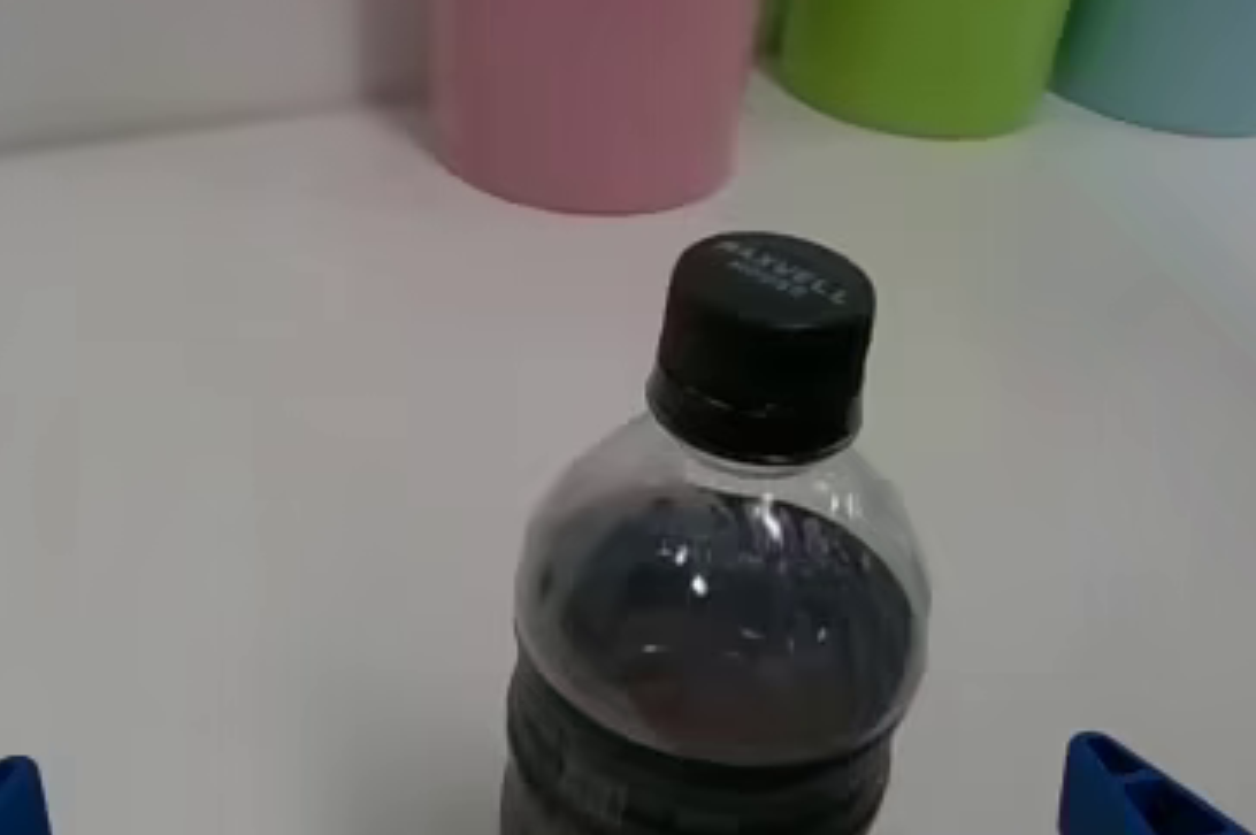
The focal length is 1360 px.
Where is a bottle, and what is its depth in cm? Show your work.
Pixel: (705, 695)
Edges: (511, 681), (907, 709)
Size in pixels = sqrt((907 - 511)^2 + (709 - 681)^2) = 397 px
Actual size: about 6.5 cm
Depth = focal length * actual size / size in pixels = 1360 * 6.5 / 397 = 22.3 cm
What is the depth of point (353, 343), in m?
0.519
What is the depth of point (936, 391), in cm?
51.3
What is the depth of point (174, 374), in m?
0.492
